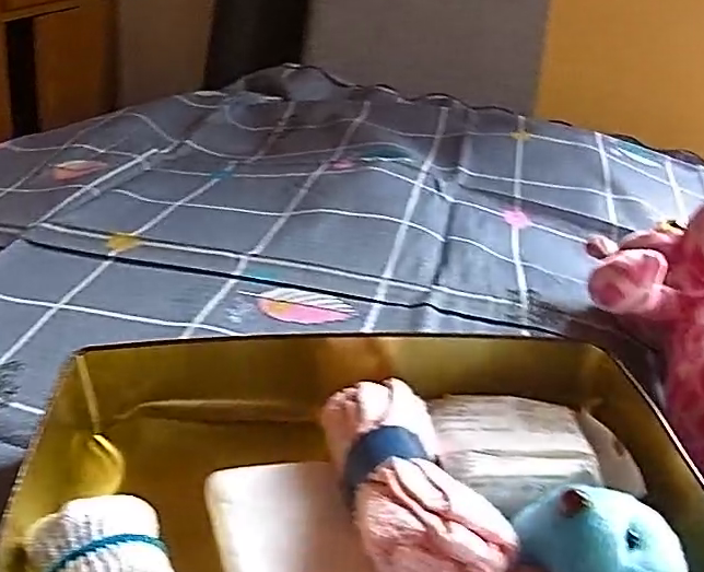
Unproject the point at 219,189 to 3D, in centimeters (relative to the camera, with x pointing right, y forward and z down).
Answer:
(-12.8, 65.4, -9.7)

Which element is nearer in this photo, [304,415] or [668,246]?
[304,415]

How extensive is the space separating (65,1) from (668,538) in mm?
1317

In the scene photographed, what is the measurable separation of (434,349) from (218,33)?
1.00m

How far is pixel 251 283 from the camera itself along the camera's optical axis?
0.48 m

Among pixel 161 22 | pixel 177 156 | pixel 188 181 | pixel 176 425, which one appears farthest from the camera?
pixel 161 22

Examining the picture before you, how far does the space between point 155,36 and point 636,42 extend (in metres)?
0.97

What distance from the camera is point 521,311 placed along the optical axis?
1.559 feet

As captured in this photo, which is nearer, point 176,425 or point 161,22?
point 176,425

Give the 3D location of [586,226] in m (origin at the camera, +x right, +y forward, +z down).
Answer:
(0.238, 0.659, -0.067)

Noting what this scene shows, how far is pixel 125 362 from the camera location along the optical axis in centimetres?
31.8

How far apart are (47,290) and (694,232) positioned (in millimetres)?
460

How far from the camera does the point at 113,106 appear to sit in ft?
4.62

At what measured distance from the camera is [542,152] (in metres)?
0.80

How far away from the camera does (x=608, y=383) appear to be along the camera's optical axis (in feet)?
1.08

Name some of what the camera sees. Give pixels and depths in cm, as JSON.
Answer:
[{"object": "rolled pink cloth", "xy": [400, 493], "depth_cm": 22.5}, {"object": "gold tin", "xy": [160, 443], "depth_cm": 32.2}, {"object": "blue plush", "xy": [602, 559], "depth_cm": 20.1}]

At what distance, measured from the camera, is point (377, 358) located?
335 mm

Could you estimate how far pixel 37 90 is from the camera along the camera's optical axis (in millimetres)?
1098
